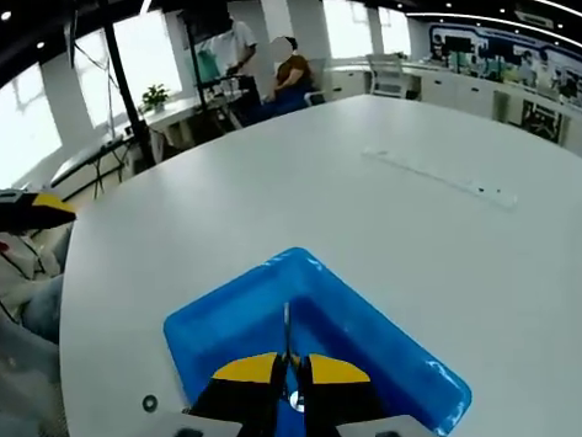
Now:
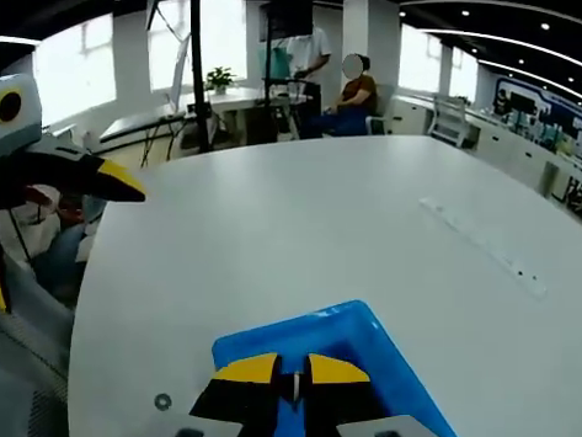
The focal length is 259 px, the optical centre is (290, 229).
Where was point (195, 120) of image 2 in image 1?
[135, 140]
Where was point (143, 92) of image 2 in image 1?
[85, 131]
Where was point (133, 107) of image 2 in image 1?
[78, 147]
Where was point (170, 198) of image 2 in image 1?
[124, 216]
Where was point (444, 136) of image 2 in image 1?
[387, 92]
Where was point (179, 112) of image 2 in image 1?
[117, 136]
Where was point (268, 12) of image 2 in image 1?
[185, 20]
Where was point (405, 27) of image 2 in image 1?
[326, 0]
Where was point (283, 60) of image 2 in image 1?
[210, 62]
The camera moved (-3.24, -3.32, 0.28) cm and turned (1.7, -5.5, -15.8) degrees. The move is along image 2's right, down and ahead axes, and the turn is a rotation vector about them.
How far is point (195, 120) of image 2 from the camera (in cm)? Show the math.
In image 1: (135, 140)
Lens distortion: too large to triangulate
Estimated depth ≈ 75.4 cm
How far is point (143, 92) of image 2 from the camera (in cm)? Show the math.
In image 1: (85, 131)
Lens distortion: too large to triangulate
Estimated depth ≈ 308.3 cm
